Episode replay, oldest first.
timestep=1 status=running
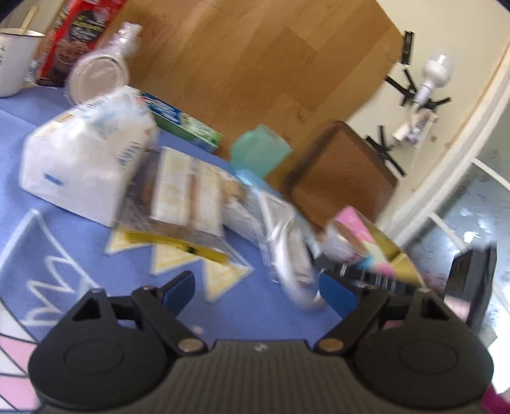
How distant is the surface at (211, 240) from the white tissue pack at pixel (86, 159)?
Roughly 0.121 meters.
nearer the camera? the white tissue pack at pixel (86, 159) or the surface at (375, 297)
The surface at (375, 297).
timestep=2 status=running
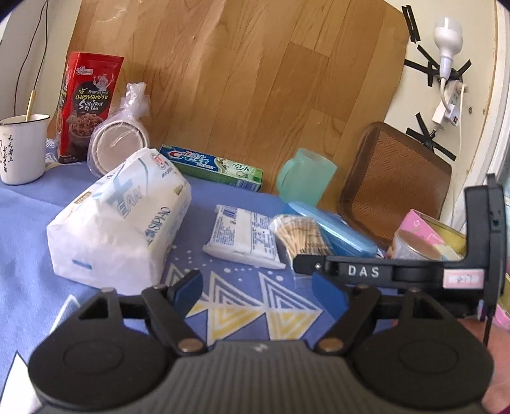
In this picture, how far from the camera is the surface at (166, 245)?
Roughly 0.164 meters.
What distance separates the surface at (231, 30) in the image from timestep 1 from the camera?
Roughly 0.354 meters.
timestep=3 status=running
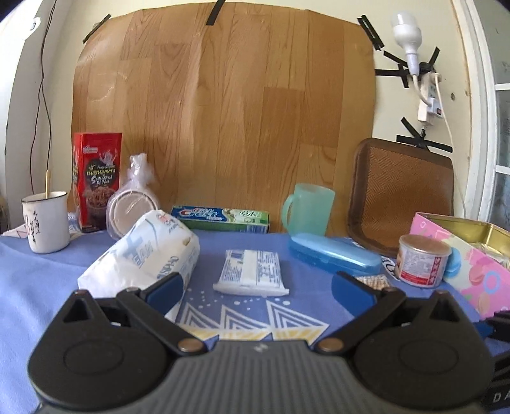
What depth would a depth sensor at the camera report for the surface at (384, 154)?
Roughly 0.483 meters.
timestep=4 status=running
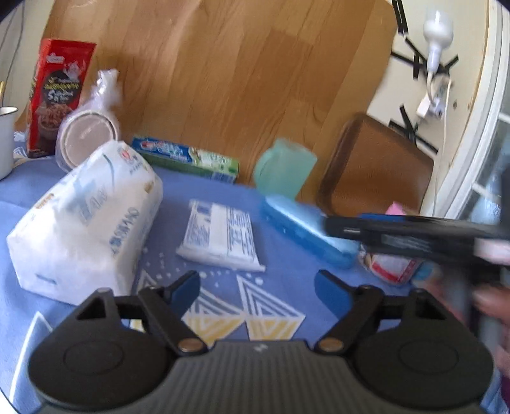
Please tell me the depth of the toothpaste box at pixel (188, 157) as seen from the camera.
Roughly 0.376 meters.
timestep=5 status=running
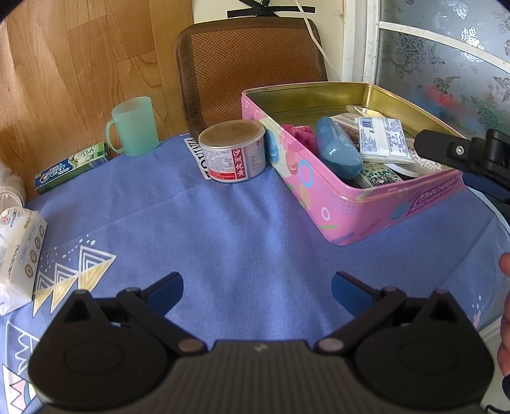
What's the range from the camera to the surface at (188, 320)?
Roughly 0.175 meters.
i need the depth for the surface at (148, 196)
Roughly 0.288 meters.
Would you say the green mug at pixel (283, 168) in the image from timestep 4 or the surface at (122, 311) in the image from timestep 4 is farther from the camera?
The green mug at pixel (283, 168) in the image from timestep 4.
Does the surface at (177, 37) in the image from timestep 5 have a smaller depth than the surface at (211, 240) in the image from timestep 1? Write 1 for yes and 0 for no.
0
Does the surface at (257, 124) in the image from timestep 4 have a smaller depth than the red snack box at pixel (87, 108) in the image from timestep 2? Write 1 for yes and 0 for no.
0
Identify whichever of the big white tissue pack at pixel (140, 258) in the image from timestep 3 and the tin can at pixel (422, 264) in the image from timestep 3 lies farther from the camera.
The tin can.
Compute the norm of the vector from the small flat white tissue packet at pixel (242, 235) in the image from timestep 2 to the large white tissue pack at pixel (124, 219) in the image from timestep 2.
Roughly 0.133 meters.
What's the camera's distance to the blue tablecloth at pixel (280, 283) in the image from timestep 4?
Roughly 0.214 meters.
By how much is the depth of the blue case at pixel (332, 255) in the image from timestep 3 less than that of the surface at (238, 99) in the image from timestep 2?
0.122 meters.
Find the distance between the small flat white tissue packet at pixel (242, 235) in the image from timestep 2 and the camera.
Roughly 0.242 meters.
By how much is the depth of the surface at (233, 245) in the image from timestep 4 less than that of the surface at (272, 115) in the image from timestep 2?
0.226 meters.
